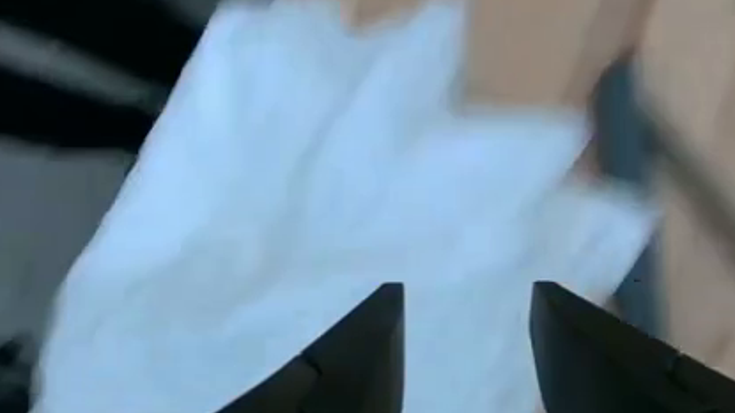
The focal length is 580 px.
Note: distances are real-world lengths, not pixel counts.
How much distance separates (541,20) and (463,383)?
0.635 feet

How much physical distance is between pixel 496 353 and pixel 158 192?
0.445 feet

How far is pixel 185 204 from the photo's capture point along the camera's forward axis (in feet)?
0.691

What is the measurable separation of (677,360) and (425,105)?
136 mm

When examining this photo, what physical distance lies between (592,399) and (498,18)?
9.63 inches

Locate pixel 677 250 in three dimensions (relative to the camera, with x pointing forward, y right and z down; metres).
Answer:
(0.245, 0.138, 0.020)

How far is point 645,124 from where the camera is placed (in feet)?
0.845

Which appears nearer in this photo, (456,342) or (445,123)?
(456,342)

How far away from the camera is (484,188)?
171 mm

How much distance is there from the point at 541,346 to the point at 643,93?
0.210 metres

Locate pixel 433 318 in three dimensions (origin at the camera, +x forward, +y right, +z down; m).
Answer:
(0.159, 0.018, 0.031)

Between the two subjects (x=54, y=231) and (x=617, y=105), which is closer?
(x=617, y=105)

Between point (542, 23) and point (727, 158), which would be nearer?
point (727, 158)

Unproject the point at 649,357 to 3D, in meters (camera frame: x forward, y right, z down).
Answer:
(0.070, 0.036, 0.019)

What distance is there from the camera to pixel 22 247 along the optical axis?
1.307 meters

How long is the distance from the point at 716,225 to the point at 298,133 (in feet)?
0.615

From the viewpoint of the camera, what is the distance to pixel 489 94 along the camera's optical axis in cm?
27.8

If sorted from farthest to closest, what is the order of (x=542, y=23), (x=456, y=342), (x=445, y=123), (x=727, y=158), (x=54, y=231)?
1. (x=54, y=231)
2. (x=542, y=23)
3. (x=727, y=158)
4. (x=445, y=123)
5. (x=456, y=342)

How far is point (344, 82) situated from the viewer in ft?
0.675

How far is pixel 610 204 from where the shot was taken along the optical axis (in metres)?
0.228

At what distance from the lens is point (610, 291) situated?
0.222 meters

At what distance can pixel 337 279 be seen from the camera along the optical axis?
0.525 feet

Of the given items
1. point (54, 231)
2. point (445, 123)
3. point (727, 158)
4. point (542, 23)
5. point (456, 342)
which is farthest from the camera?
point (54, 231)
